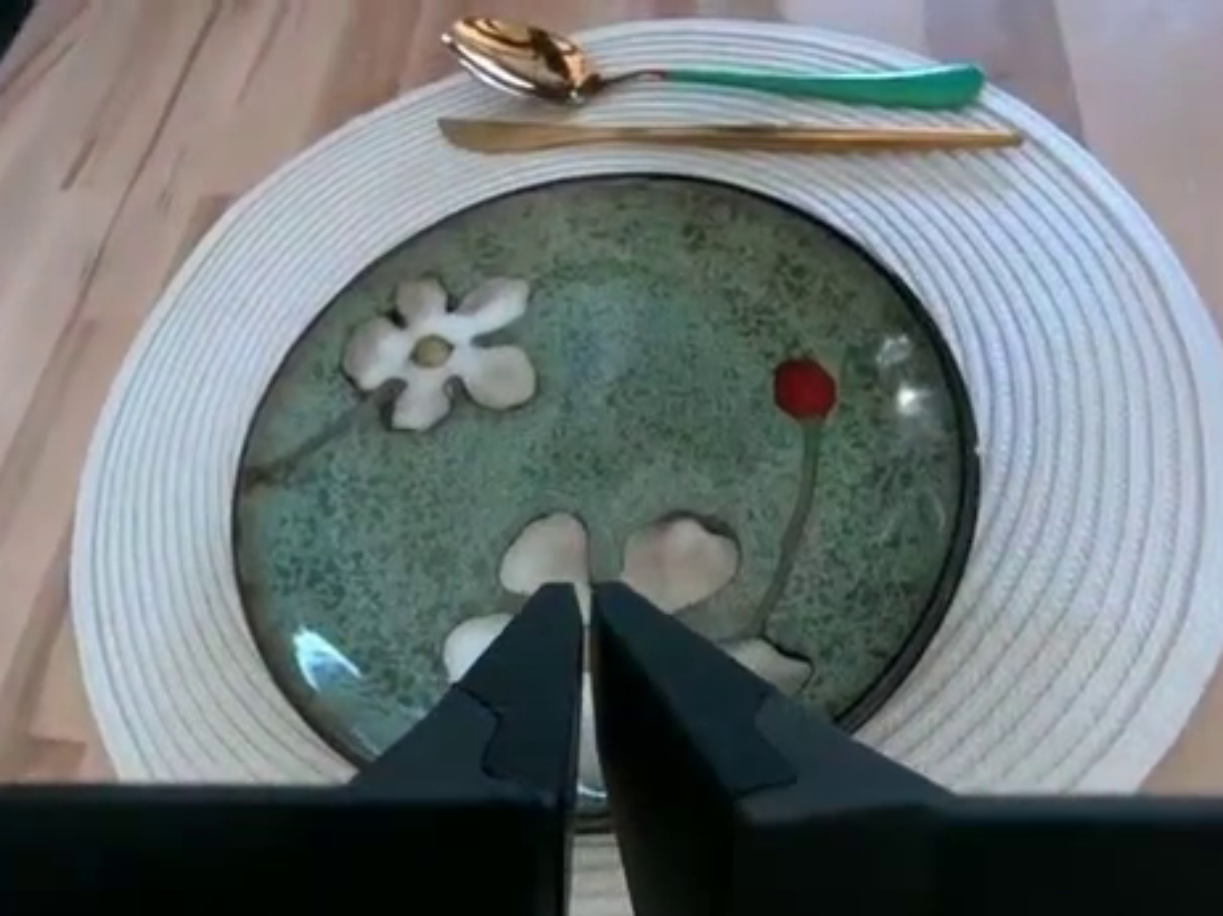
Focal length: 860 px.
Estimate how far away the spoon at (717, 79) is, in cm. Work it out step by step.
Actual span ≈ 19.4 cm
Endpoints: (454, 54), (968, 104)
Apparent span = √((968 − 454)² + (104 − 54)²) = 516 px
Depth = focal length × actual span / apparent span = 860 × 19.4 / 516 = 32.3 cm
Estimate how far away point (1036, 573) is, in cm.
21.8
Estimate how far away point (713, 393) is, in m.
0.260
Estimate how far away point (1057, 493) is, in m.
0.227
